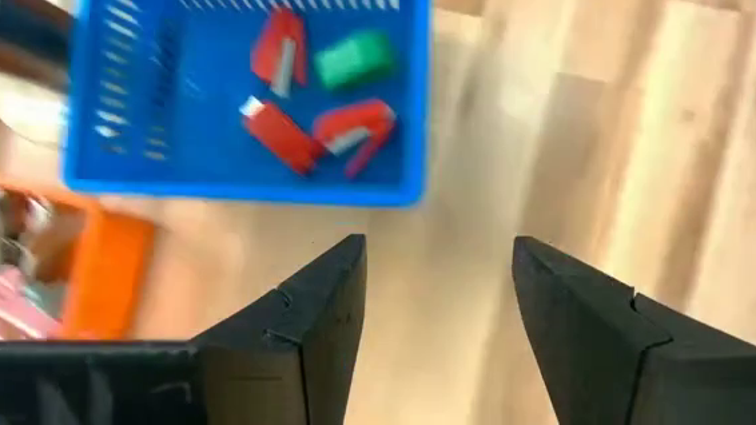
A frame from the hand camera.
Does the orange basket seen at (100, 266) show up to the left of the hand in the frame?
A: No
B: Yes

B

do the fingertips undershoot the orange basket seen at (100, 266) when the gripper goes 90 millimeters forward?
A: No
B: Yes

A

